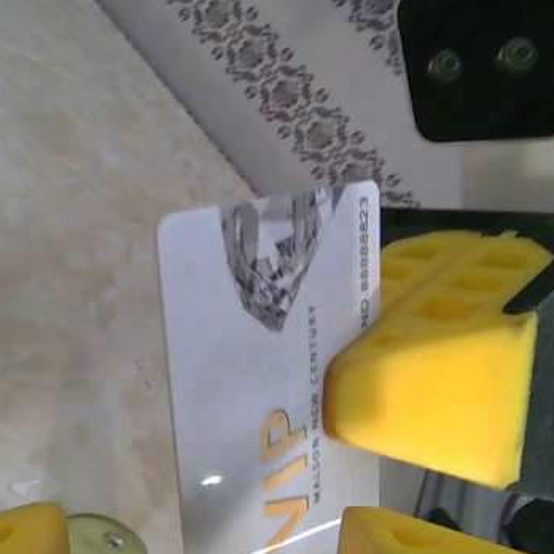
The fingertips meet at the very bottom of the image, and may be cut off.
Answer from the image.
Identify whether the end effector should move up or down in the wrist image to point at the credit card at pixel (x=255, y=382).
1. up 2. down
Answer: 1
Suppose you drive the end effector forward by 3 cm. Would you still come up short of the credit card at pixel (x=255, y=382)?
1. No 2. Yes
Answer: 1
